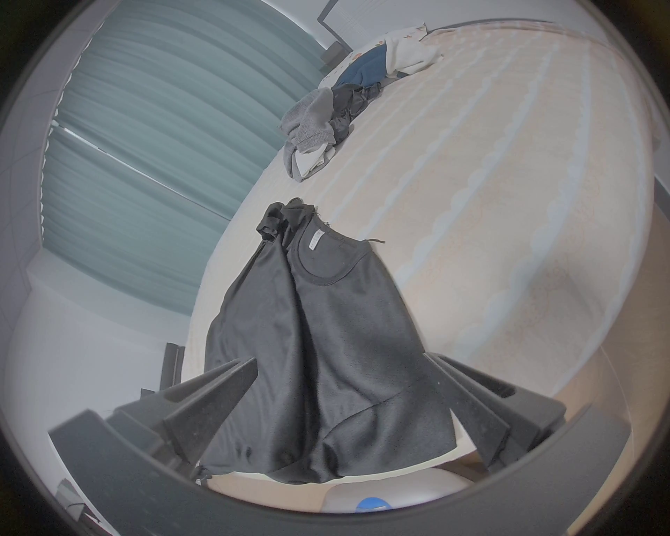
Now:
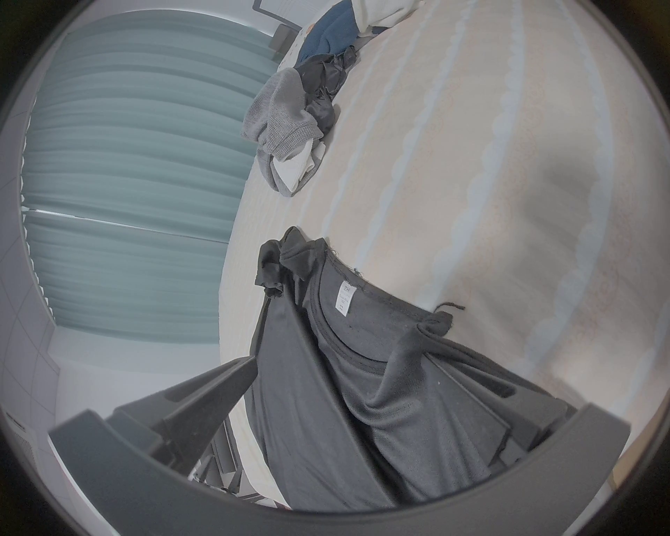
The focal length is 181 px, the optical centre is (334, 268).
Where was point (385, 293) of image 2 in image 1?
[340, 234]
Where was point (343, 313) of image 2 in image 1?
[312, 248]
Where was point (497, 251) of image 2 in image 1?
[404, 206]
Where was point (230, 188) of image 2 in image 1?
[247, 172]
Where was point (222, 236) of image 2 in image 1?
[227, 213]
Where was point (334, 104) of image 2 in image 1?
[351, 124]
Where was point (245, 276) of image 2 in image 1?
[239, 246]
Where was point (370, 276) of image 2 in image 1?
[334, 226]
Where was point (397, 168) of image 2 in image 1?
[369, 168]
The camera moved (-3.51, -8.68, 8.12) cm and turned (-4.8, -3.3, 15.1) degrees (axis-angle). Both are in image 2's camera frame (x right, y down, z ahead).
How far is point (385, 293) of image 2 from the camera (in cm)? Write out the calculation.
Match in image 1: (340, 234)
Lens distortion: small
With the camera's turn undone = (340, 234) rotated by (4.8, 3.3, -15.1) degrees = (339, 216)
Disparity in y = 216 - 293 = -77 px
Pixels from centre = 216 - 268 = -52 px
Depth = (focal length · move down - pixels from centre · move ahead) / disparity = (181 · (-8.68) - (-52) · 8.12) / (-77) = (-1571.08 - (-422.24)) / (-77) = -1148.84 / (-77) = 14.9 cm
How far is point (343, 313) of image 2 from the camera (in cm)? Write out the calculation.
Match in image 1: (312, 248)
Lens distortion: small
With the camera's turn undone = (312, 248) rotated by (4.8, 3.3, -15.1) degrees = (316, 238)
Disparity in y = 238 - 313 = -75 px
Pixels from centre = 238 - 268 = -30 px
Depth = (focal length · move down - pixels from centre · move ahead) / disparity = (181 · (-8.68) - (-30) · 8.12) / (-75) = (-1571.08 - (-243.6)) / (-75) = -1327.48 / (-75) = 17.7 cm
